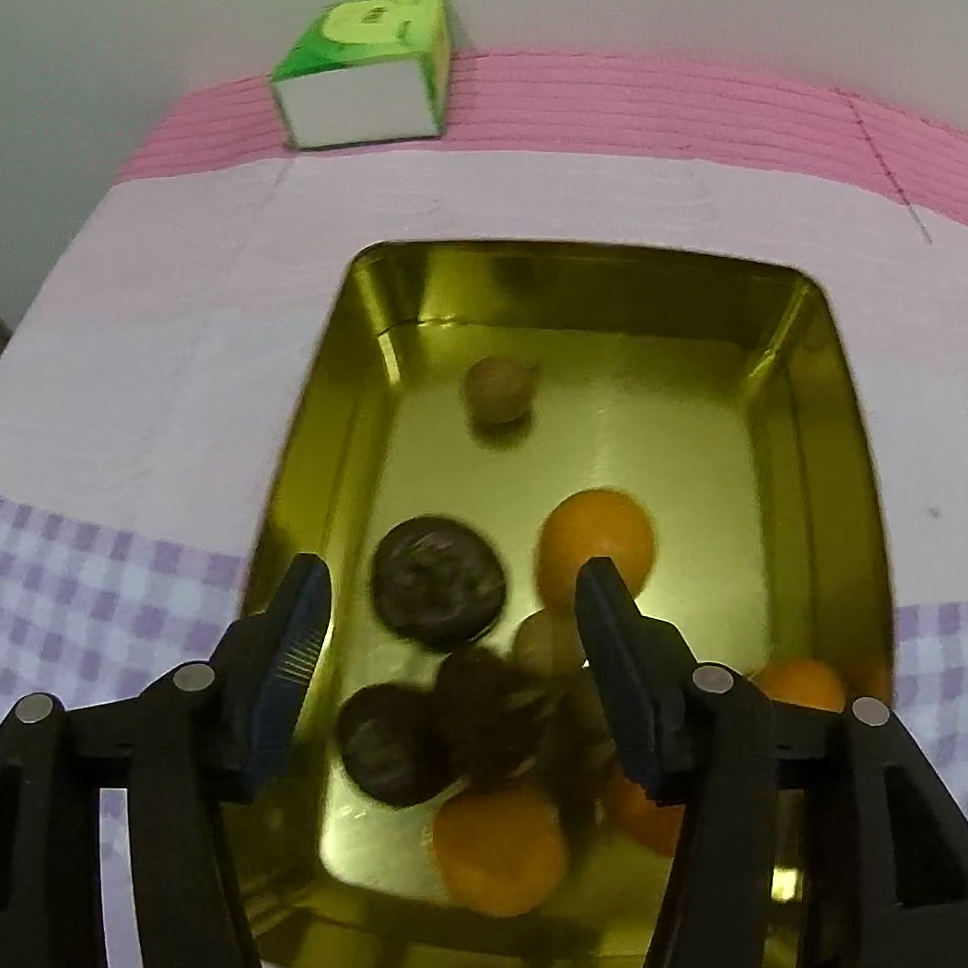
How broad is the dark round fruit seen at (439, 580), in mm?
approx. 42 millimetres

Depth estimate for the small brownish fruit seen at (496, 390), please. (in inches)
approx. 8 inches

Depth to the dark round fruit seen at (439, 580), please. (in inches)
approx. 6 inches

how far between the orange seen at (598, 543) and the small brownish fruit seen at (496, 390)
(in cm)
approx. 7 centimetres

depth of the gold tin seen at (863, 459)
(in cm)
approx. 13 centimetres

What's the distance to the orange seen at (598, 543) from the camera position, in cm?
approx. 15 centimetres

